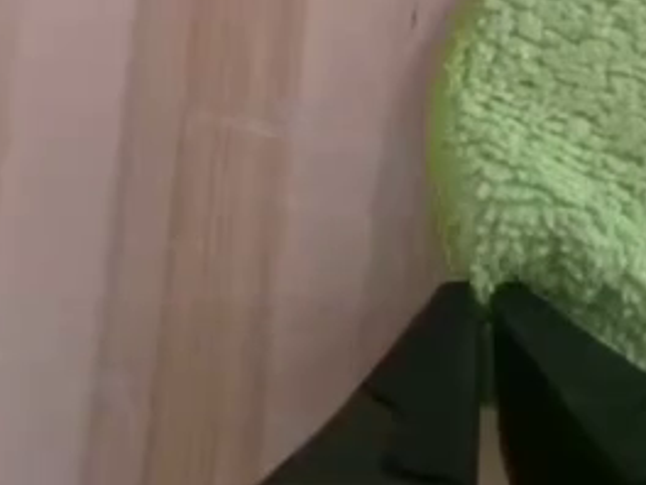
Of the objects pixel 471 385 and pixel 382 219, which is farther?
pixel 382 219

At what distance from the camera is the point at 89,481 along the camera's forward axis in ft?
0.348

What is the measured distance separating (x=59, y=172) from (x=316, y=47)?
37 millimetres

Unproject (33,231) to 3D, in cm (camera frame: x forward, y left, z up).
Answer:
(10.8, 3.7, 0.2)

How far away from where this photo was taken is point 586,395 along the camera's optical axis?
0.072 meters

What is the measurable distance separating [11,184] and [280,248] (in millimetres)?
37

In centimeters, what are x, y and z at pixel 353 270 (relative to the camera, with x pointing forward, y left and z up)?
(10.0, -0.4, -0.3)

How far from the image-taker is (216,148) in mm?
104

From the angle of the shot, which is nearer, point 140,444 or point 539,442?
point 539,442

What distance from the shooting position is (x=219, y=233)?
104mm

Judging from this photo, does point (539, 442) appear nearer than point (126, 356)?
Yes

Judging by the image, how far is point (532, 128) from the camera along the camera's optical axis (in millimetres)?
97

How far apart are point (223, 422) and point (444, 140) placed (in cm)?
4.4

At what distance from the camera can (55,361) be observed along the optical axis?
0.107 metres

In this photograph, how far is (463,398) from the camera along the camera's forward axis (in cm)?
7.3

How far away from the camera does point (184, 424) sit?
104 mm

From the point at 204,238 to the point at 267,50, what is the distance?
25 millimetres

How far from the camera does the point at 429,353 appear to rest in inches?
3.23

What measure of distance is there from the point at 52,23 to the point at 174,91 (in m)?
0.019

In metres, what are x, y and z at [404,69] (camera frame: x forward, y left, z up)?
(0.100, -0.011, 0.022)

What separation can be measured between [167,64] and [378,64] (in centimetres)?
2.7
